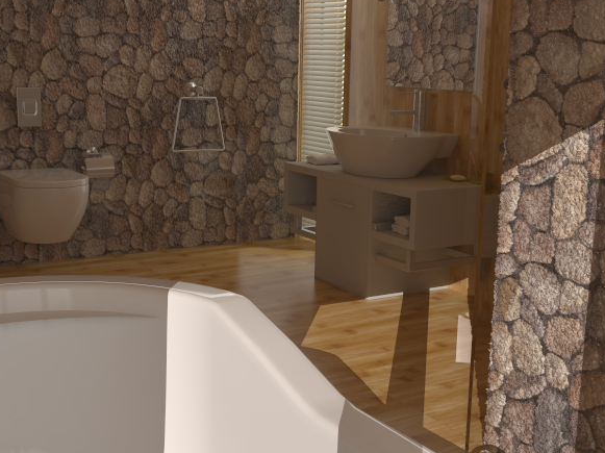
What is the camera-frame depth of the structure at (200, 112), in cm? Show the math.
Edges: (193, 80), (193, 152)
Real size parallel to the image plane ≈ 40.9 cm
Apparent size = 152 − 80 = 72 px
Focal length ≈ 920 px
Depth = focal length × real size / apparent size = 920 × 40.9 / 72 = 522.6 cm
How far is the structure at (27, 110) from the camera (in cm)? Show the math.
Edges: (28, 87), (29, 127)
Real size parallel to the image plane ≈ 20.5 cm
Apparent size = √((29 − 28)² + (127 − 87)²) = 40 px
Depth = focal length × real size / apparent size = 920 × 20.5 / 40 = 471.5 cm
